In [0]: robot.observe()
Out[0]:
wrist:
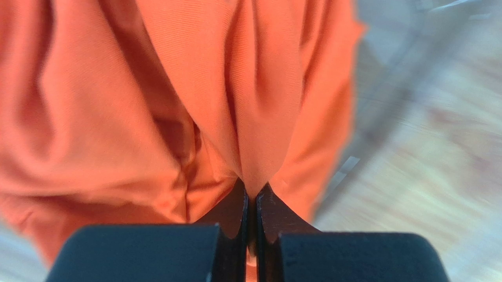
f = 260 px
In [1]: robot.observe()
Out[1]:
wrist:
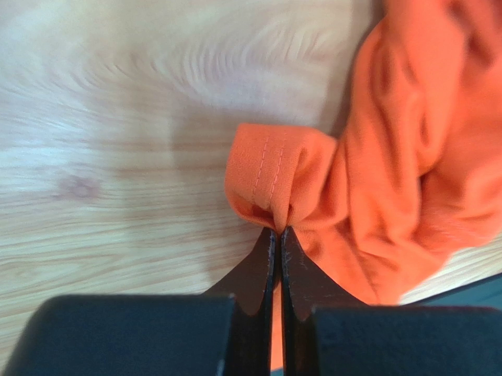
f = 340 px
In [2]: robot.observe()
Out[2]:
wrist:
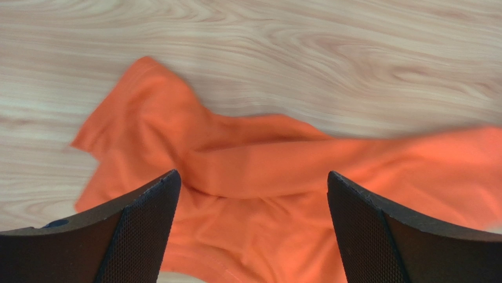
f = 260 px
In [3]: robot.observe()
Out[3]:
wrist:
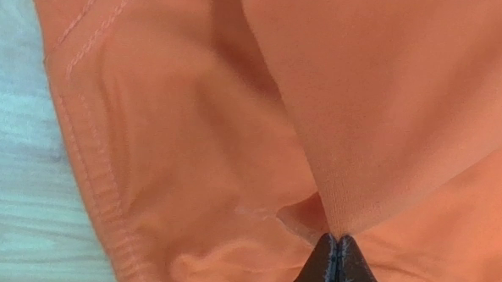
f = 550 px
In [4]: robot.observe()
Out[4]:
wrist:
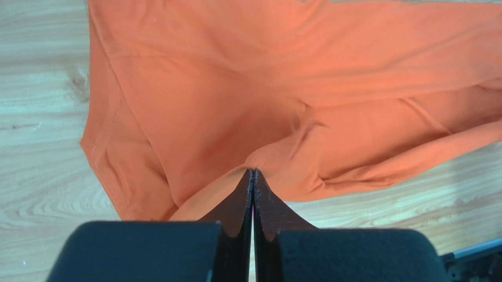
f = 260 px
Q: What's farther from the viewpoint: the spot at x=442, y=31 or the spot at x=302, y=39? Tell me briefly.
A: It's the spot at x=442, y=31.
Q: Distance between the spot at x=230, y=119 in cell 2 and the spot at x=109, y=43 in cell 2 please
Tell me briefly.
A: roughly 5.4 inches
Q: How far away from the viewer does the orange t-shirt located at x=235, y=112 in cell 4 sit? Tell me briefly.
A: It's roughly 11.4 inches from the lens.
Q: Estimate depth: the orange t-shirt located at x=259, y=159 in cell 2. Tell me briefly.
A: About 10.9 inches from the camera.
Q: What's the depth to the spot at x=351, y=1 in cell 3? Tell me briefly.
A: About 7.8 inches.
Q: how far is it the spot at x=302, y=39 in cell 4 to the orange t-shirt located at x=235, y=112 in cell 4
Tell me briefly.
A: ~4.8 inches
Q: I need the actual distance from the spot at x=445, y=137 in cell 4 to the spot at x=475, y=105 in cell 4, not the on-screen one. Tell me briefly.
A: roughly 3.8 inches
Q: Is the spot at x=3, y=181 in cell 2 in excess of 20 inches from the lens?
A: No.
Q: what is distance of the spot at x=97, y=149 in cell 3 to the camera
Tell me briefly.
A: It's about 8.3 inches away.
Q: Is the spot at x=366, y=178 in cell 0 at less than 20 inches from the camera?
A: Yes.
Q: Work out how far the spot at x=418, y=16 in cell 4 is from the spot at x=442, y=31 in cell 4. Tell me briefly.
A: The distance is about 1.8 inches.
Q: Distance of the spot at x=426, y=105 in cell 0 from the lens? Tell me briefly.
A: 7.5 inches or so.
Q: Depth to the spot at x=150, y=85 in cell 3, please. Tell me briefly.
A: It's roughly 8.4 inches from the lens.
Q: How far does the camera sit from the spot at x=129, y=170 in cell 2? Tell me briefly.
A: About 9.7 inches.
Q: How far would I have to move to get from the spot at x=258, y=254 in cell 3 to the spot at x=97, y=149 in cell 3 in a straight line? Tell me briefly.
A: The distance is about 2.9 inches.
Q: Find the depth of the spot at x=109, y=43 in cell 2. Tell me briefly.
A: That's 9.6 inches.
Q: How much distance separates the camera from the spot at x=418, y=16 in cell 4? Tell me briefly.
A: 13.8 inches from the camera.
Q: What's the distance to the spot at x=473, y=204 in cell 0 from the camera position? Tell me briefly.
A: About 8.5 inches from the camera.
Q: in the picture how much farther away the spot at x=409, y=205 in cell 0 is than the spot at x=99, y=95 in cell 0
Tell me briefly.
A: Around 3.3 inches deeper.
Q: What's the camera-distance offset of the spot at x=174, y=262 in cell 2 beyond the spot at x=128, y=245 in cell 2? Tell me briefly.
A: Approximately 7.2 inches.
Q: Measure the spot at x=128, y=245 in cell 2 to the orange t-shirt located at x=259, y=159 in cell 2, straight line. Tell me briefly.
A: Looks like 7.7 inches.
